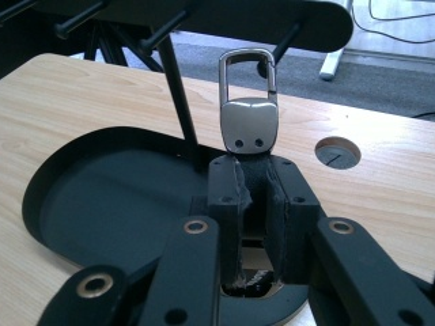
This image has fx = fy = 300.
point x=427, y=238 camera depth = 10.1 inches
the pegs located at x=287, y=42/point x=377, y=46 farther from lens = Point x=377, y=46
point x=131, y=59 to the pegs located at x=287, y=42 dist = 64.6 inches
